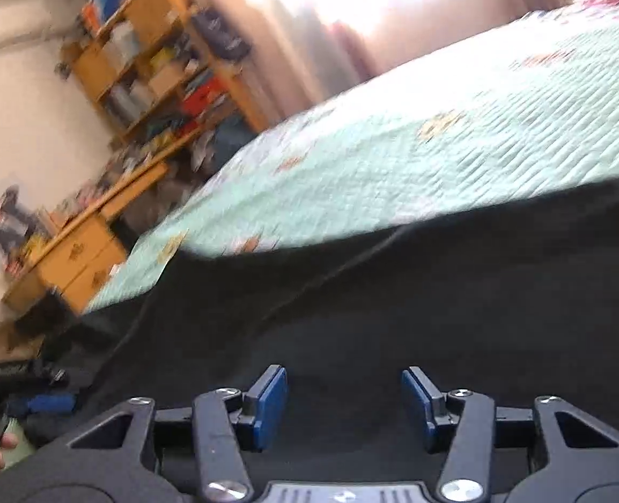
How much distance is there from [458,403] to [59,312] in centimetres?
153.9

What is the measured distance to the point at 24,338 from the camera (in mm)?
1406

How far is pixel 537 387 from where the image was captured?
15.5cm

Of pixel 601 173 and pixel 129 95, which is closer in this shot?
pixel 601 173

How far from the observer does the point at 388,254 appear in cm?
29.0

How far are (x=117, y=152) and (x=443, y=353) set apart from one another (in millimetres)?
2830

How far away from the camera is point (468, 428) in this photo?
2.91 inches

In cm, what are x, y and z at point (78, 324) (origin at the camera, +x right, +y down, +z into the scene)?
(-35.3, 10.3, 52.9)

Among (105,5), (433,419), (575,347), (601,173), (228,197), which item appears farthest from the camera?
(105,5)

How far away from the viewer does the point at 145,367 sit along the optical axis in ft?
1.27

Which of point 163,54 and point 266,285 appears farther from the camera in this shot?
point 163,54

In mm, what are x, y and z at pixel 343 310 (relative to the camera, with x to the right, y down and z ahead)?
(24, 42, 282)

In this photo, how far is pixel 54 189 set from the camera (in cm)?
202.8

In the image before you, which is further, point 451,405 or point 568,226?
point 568,226

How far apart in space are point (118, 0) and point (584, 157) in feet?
9.10

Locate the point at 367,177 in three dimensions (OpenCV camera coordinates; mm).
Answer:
(81, -106, 557)

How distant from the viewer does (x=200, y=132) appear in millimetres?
2433

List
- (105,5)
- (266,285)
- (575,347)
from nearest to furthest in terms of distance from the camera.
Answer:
(575,347), (266,285), (105,5)

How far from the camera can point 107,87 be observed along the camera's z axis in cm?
236.1

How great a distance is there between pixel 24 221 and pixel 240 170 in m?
1.39

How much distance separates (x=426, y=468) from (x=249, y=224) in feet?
1.87

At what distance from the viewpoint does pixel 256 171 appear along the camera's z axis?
3.605ft

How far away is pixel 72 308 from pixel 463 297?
144.5cm
